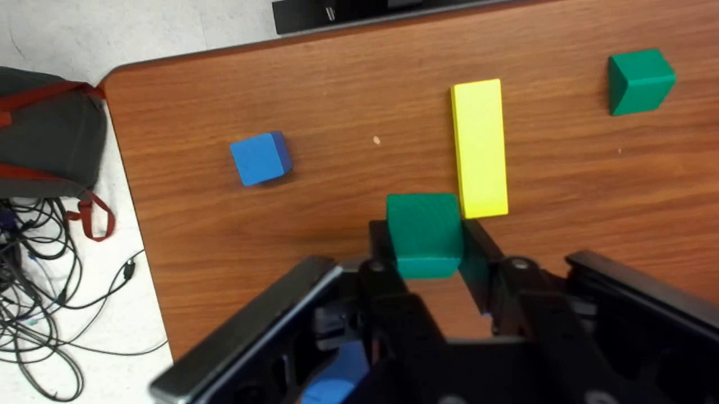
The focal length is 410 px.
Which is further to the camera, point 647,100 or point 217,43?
point 217,43

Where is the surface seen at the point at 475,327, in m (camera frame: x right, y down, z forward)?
(0.091, 0.099, 0.323)

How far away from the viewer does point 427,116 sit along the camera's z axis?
0.962 ft

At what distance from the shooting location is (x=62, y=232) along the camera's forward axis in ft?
3.716

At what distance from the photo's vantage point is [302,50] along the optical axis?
0.289 m

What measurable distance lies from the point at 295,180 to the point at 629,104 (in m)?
0.235

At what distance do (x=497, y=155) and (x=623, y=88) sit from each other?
0.286ft

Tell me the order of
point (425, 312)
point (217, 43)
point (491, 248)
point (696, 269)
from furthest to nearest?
point (217, 43)
point (696, 269)
point (491, 248)
point (425, 312)

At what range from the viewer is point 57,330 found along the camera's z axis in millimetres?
1201

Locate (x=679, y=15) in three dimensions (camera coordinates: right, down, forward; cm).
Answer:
(21.2, -12.3, 27.2)

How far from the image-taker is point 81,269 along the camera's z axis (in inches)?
45.62

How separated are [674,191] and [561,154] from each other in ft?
0.278

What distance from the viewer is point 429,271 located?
0.166 metres

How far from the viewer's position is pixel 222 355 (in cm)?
8.9

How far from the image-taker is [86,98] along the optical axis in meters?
1.021

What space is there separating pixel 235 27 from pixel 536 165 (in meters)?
0.921

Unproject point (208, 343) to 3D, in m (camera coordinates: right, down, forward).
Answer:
(-0.034, 0.032, 0.093)

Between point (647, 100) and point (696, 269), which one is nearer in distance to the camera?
point (647, 100)

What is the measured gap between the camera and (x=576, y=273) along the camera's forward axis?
12.2 cm

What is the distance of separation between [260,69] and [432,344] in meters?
0.256

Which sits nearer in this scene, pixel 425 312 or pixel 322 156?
pixel 425 312

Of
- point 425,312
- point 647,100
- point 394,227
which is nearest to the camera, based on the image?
point 425,312

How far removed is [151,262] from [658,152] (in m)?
0.383
